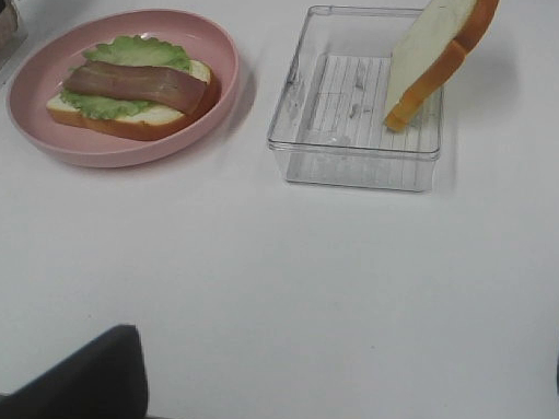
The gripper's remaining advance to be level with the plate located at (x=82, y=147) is 36.9 centimetres.
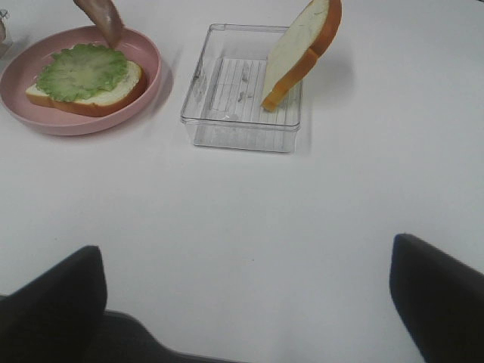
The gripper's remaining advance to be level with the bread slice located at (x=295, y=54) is 34.4 centimetres.
